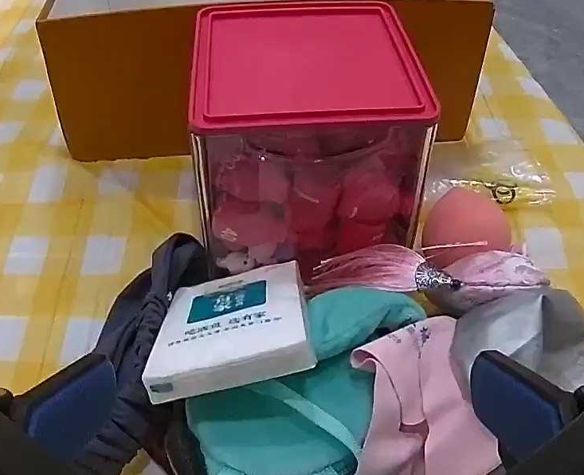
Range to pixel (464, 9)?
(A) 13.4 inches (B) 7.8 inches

A

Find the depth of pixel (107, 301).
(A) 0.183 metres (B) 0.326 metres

B

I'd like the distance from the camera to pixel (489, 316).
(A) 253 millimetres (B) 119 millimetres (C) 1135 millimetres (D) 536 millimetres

A

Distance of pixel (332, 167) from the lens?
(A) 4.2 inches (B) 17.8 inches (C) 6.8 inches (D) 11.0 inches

D

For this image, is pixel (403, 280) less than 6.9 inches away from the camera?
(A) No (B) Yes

A

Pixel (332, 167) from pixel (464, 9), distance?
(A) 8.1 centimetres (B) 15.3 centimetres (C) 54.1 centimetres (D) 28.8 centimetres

B

